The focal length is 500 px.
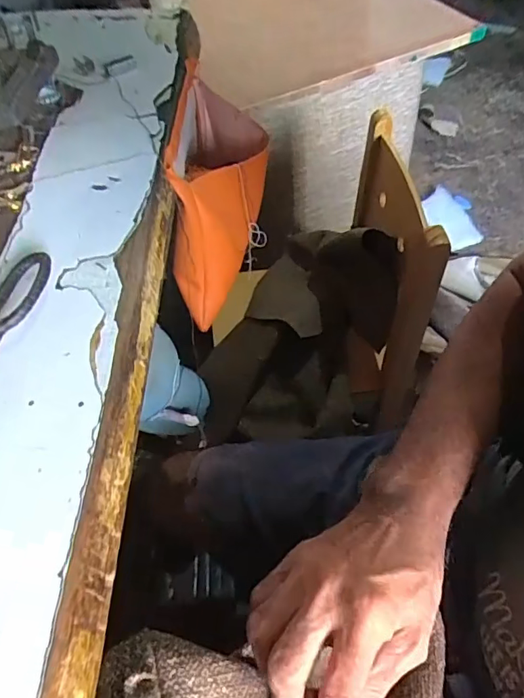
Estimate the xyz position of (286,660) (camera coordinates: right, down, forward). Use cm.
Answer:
(1.3, 16.3, 26.0)

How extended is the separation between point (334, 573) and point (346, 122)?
866mm

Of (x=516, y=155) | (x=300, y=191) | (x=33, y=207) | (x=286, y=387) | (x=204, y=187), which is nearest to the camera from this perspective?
(x=33, y=207)

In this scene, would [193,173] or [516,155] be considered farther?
[516,155]

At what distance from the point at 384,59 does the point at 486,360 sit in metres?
0.642

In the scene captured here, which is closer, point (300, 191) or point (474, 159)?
point (300, 191)

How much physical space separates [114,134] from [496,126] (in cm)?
171.4

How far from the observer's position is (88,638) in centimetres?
22.5

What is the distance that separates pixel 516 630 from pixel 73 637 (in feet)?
0.840

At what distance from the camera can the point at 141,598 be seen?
0.794 m

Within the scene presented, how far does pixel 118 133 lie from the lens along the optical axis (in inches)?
16.73

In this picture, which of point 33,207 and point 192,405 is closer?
point 33,207

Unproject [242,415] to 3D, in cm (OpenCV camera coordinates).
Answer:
(-3.1, 10.5, 77.9)

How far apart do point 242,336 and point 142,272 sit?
461 mm

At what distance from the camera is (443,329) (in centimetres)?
100.9

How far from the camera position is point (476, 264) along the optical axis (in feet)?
4.110

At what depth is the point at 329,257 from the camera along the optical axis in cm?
69.7

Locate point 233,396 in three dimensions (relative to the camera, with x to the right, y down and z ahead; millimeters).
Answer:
(-45, 75, 783)

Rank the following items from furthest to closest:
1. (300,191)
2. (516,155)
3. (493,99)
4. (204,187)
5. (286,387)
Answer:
(493,99) > (516,155) > (300,191) > (286,387) > (204,187)

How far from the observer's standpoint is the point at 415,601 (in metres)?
0.277

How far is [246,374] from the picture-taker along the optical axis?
2.569 feet

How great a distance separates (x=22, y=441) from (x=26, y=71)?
325mm

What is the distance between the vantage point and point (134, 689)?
30.0 centimetres
